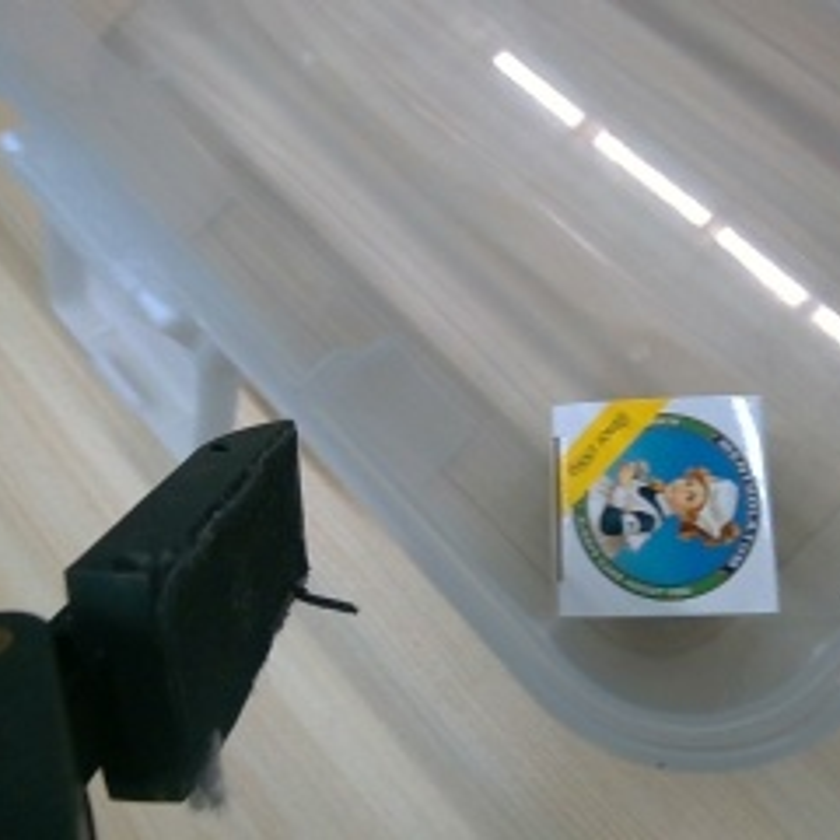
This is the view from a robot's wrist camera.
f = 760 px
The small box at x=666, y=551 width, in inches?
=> 1.7
